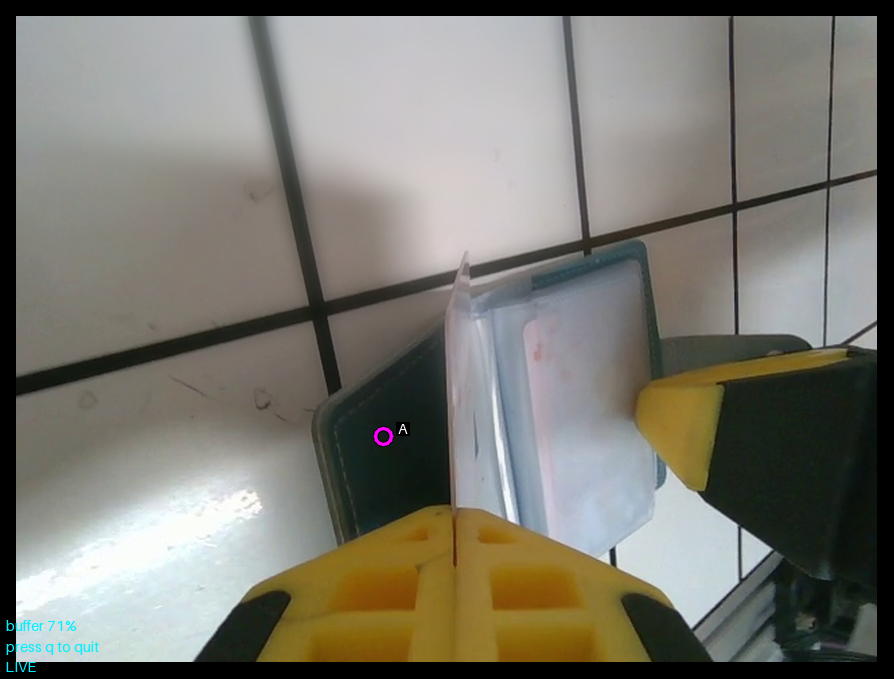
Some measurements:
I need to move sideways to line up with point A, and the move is 1.5 centimetres to the left.
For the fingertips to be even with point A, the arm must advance 2.8 centimetres.
